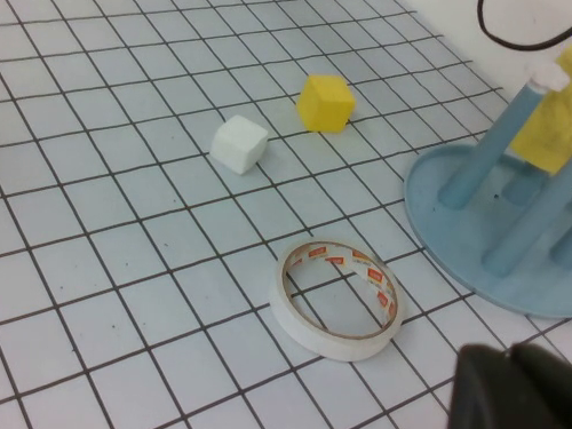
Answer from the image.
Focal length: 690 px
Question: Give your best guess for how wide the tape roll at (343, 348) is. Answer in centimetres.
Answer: Best guess: 8.5 centimetres.

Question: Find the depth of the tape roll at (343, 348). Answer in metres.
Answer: About 0.431 metres.

